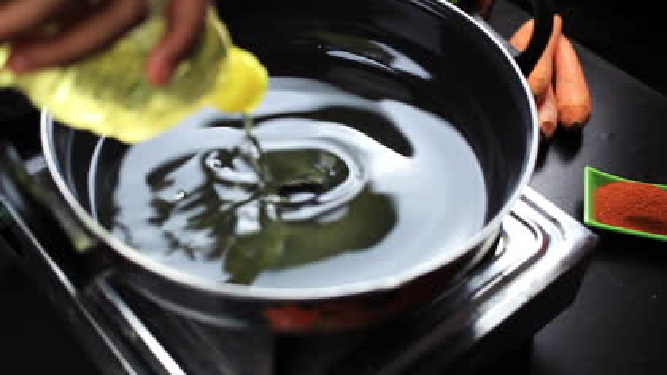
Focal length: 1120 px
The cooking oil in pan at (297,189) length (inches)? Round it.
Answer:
9 inches.
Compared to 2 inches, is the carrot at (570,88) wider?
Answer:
No.
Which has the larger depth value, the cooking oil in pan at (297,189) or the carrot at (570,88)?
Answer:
The carrot.
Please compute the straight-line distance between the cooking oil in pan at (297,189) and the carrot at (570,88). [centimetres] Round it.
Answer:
29 centimetres.
